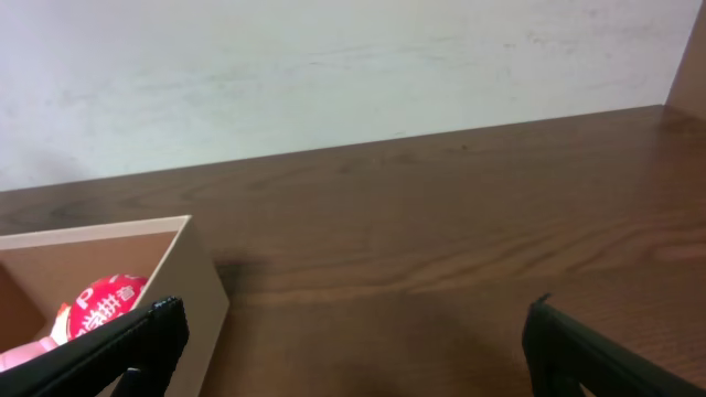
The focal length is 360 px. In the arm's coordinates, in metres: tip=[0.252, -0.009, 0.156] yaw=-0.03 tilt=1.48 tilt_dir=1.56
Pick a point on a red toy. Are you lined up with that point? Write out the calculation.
Red toy: at (99, 303)
Where the gripper would land if lowered straight down: below the image
Error right in the image ≈ -0.186 m
Error up in the image ≈ 0.107 m
Image right, in the arm's axes = (cos(yaw), sin(yaw)) = (cos(-0.03), sin(-0.03)) = (1.000, -0.030)
Image up, in the arm's axes = (-sin(yaw), cos(yaw)) = (0.030, 1.000)
Move = error right × image right + error up × image up = -0.186 × (1.000, -0.030) + 0.107 × (0.030, 1.000) = (-0.183, 0.113) m
New position = tip + move = (0.252, -0.009) + (-0.183, 0.113) = (0.069, 0.104) m
Distance to move = √((-0.183)² + 0.113²) = 0.215 m
Lined up (within 0.02 m)? 0.215 ≥ 0.02, so no
